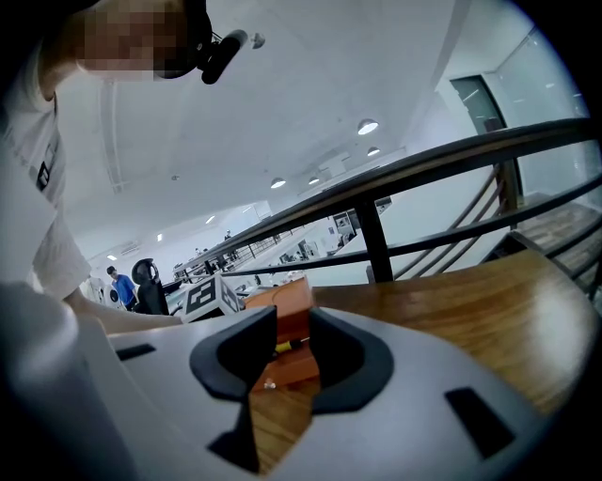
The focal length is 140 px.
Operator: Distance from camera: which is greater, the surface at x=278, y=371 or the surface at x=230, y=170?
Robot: surface at x=230, y=170
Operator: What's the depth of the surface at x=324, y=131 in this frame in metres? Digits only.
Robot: 3.29
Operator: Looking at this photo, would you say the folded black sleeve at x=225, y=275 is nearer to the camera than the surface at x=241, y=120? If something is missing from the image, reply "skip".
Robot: skip
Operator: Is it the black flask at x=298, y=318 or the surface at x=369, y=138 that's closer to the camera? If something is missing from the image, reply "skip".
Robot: skip
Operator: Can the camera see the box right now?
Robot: Yes
